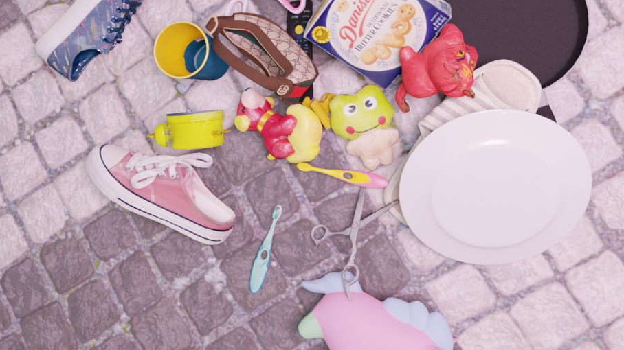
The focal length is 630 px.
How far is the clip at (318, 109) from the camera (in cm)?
90.8
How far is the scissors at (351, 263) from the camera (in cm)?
86.8
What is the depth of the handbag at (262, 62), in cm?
86.4
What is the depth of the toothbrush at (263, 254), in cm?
91.8
